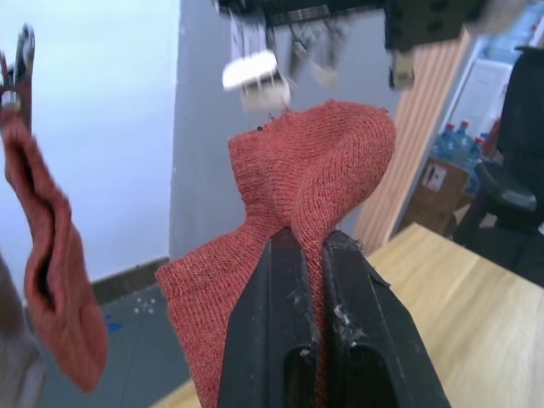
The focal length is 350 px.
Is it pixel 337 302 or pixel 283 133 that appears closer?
pixel 337 302

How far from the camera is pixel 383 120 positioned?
109 millimetres

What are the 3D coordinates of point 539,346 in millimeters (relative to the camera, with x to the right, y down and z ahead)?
(286, 152, 365)

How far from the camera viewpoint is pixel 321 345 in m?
0.069

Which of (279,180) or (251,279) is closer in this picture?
(251,279)

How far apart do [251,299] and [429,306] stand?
39.0cm

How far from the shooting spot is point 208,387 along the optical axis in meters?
0.090

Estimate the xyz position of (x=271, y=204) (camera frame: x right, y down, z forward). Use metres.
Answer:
(0.000, 0.000, 0.110)

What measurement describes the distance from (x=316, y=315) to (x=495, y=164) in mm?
1086

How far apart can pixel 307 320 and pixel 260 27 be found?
5.36 inches

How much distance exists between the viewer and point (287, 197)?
10.2 cm

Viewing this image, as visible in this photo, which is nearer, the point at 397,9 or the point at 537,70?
the point at 397,9

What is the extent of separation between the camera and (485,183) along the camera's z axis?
899 mm

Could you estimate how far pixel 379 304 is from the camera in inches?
2.62

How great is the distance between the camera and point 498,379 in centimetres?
32.9

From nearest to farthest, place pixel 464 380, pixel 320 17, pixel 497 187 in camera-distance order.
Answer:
pixel 320 17
pixel 464 380
pixel 497 187

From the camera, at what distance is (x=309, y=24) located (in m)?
0.154

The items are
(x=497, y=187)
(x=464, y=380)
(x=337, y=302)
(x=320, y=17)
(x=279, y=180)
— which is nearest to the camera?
(x=337, y=302)

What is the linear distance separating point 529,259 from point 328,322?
1.104 m

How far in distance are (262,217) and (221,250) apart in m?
0.017

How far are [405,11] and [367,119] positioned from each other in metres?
0.059

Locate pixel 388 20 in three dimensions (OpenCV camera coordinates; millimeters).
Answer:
(47, -74, 140)

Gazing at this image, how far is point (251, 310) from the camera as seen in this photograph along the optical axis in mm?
66
